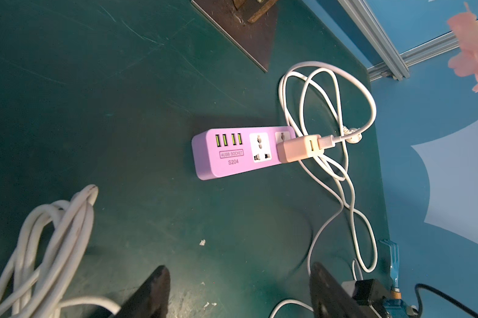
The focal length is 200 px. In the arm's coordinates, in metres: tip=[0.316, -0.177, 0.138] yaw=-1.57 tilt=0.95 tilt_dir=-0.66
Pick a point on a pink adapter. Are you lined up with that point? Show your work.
Pink adapter: pixel (297, 148)
Going straight down, the gripper lands at: (151, 235)
Offset right in the image ≈ 0.142 m
Offset up in the image ≈ 0.086 m
Image right, in the arm's axes = (cos(yaw), sin(yaw)) = (cos(-1.57), sin(-1.57)) = (0.001, -1.000)
Image up, in the arm's axes = (-sin(yaw), cos(yaw)) = (1.000, 0.001)
Move = offset right × image right + offset up × image up = 0.142 × (0.001, -1.000) + 0.086 × (1.000, 0.001) = (0.086, -0.142) m
New position = tip + move = (0.316, -0.177) + (0.086, -0.142) = (0.402, -0.319) m
Distance to move = √(0.086² + (-0.142)²) = 0.166 m
Lined up (within 0.02 m)? 0.166 ≥ 0.02, so no
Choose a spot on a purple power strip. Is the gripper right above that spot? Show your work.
Purple power strip: pixel (236, 155)
Going straight down, the gripper lands at: (151, 235)
Offset right in the image ≈ 0.074 m
Offset up in the image ≈ 0.075 m
Image right, in the arm's axes = (cos(yaw), sin(yaw)) = (cos(-1.57), sin(-1.57)) = (0.001, -1.000)
Image up, in the arm's axes = (-sin(yaw), cos(yaw)) = (1.000, 0.001)
Move = offset right × image right + offset up × image up = 0.074 × (0.001, -1.000) + 0.075 × (1.000, 0.001) = (0.075, -0.074) m
New position = tip + move = (0.316, -0.177) + (0.075, -0.074) = (0.391, -0.251) m
Distance to move = √(0.075² + (-0.074)²) = 0.105 m
Lined up (within 0.02 m)? 0.105 ≥ 0.02, so no
